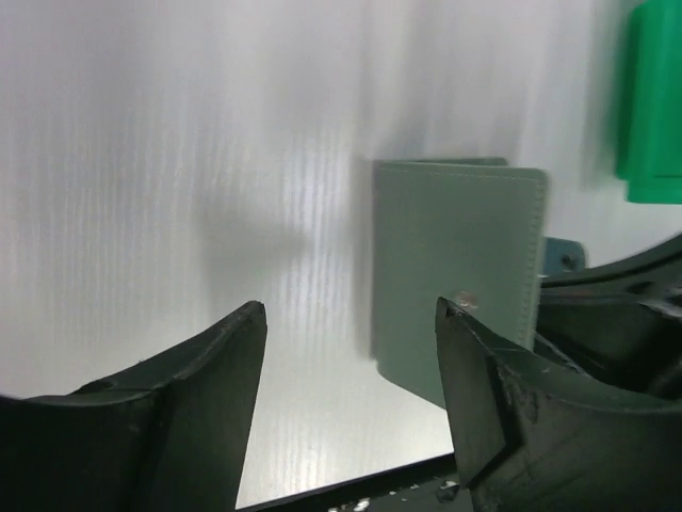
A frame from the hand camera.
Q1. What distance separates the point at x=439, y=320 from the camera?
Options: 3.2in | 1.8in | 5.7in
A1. 5.7in

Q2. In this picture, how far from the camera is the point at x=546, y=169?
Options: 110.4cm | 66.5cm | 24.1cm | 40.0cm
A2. 24.1cm

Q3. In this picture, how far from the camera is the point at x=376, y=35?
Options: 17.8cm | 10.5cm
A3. 17.8cm

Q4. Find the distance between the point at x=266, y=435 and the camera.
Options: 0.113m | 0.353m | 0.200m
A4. 0.200m

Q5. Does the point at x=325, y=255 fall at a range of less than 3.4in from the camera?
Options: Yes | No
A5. No

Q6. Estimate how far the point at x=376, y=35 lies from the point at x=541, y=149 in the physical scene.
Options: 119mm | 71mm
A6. 119mm

